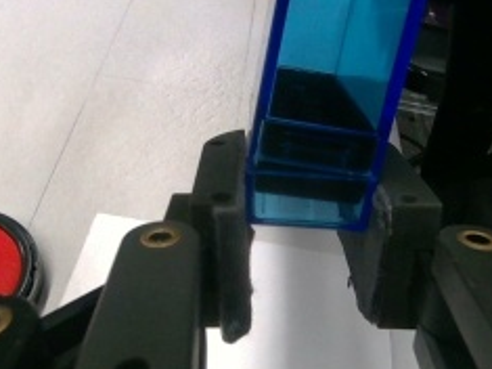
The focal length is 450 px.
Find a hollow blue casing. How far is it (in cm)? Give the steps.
Location: (333, 89)
Endpoints: (263, 77), (399, 102)
Apparent span = √((399 - 263)² + (102 - 77)²) = 138 px
Actual span ≈ 2.7 cm
Depth = focal length · actual span / apparent span = 450 · 2.7 / 138 = 8.8 cm
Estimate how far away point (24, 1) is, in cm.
31.6
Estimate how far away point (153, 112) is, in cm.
27.3
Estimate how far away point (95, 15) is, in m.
0.320
